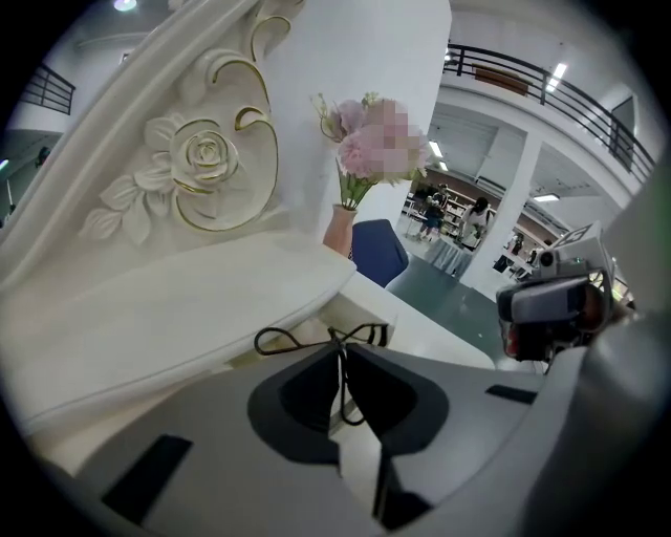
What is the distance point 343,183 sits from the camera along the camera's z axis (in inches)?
8.98

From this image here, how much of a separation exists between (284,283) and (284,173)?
16.9 centimetres

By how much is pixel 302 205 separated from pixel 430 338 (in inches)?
12.69

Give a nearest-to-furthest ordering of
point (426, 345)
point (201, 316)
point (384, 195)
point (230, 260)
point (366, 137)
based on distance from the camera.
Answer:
point (201, 316)
point (366, 137)
point (230, 260)
point (426, 345)
point (384, 195)

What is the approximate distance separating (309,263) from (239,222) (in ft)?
0.322

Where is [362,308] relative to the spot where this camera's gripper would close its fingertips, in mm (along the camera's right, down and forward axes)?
(18, -8, 61)

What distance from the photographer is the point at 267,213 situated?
191 mm

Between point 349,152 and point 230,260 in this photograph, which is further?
point 230,260

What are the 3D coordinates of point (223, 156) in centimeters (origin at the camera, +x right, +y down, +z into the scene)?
(-10.3, -10.0, 10.6)

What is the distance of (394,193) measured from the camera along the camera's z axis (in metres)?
0.573

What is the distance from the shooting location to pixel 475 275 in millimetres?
1940

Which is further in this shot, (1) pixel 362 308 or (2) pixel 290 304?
(1) pixel 362 308

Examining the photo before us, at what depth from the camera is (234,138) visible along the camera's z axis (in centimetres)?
11.3

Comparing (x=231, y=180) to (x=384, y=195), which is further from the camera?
(x=384, y=195)

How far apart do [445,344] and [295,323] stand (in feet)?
0.856

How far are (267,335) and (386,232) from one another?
1.925ft

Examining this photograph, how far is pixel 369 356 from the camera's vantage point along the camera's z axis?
0.270 feet

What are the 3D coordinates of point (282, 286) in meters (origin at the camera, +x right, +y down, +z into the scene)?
(-0.051, 0.017, 0.138)

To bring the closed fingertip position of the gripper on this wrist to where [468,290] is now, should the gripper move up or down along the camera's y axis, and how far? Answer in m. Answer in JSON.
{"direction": "down", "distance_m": 0.277}

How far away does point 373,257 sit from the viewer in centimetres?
54.9

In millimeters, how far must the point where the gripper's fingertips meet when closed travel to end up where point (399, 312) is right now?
196

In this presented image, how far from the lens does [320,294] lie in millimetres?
140

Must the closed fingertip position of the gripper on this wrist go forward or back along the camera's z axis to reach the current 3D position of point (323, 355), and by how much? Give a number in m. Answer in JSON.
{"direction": "back", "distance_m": 0.026}

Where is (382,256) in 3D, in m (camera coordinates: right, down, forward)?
(0.167, -0.044, 0.590)

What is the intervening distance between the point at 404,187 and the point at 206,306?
29.38 inches

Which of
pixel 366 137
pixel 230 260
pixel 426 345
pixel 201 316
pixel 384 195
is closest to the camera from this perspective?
pixel 201 316

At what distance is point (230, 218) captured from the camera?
0.509 ft
